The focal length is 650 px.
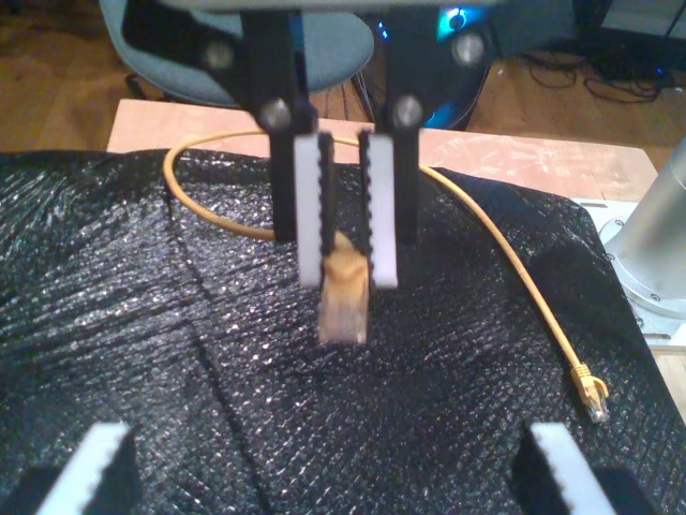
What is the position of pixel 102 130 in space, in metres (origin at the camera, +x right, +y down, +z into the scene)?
(-0.666, -0.363, 1.813)

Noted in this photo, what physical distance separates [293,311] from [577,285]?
0.231 metres

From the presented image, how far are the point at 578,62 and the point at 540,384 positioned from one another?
2385 mm

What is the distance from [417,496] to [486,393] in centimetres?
9.0

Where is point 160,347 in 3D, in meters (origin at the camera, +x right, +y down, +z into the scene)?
(-0.117, 0.054, 0.419)

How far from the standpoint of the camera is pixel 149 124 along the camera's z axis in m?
0.690

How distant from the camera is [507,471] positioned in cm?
39.4

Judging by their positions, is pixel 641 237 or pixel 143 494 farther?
pixel 641 237

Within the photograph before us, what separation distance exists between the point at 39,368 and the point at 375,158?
0.301m

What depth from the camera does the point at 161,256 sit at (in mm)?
465

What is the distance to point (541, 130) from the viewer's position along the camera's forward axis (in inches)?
86.89

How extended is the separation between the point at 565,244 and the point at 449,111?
1.406 m

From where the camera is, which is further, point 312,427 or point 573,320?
point 573,320

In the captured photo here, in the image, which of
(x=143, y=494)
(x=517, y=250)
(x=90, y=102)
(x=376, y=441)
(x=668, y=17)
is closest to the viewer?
(x=143, y=494)

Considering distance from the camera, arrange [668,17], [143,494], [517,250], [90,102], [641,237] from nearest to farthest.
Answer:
[143,494]
[517,250]
[641,237]
[90,102]
[668,17]

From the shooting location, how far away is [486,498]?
37.9 centimetres

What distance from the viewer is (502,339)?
1.523ft

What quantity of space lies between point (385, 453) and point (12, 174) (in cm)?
33.6

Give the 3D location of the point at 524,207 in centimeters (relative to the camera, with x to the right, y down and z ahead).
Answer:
(15.7, -4.8, 57.1)

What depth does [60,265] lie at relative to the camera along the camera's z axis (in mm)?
445

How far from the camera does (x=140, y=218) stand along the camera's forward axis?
0.482 meters

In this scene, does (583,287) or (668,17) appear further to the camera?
(668,17)

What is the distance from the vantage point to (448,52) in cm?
17.2
